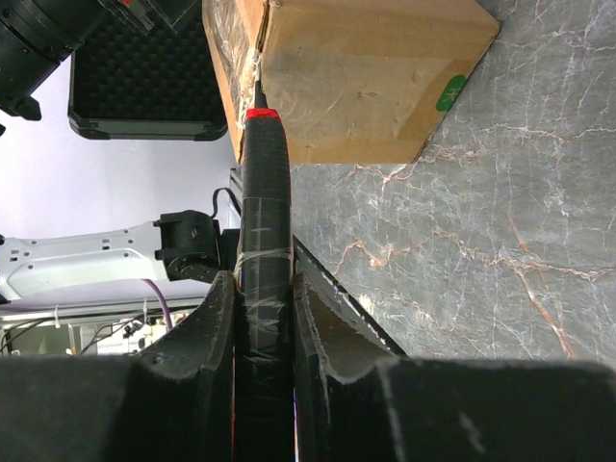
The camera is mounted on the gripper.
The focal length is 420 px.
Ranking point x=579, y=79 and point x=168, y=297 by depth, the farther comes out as point x=168, y=297.
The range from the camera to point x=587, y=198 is 17.5 centimeters.
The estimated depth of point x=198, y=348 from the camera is 7.9 centimeters.
